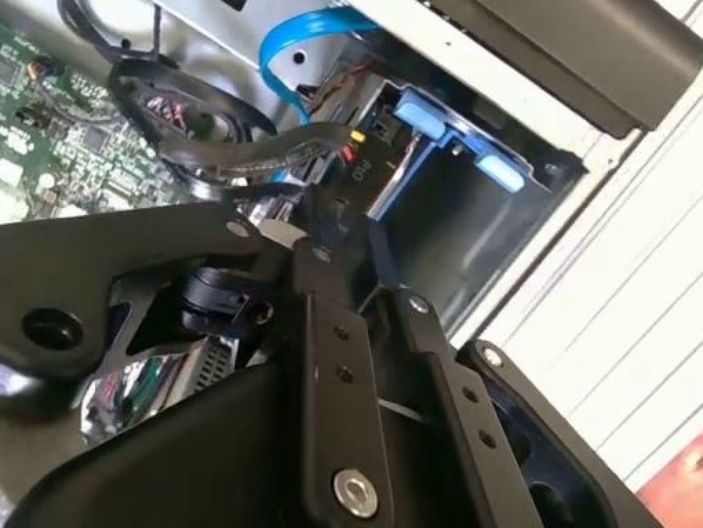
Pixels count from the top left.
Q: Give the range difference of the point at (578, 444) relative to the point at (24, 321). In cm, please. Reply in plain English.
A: The depth of the point at (578, 444) exceeds that of the point at (24, 321) by 3.7 cm.
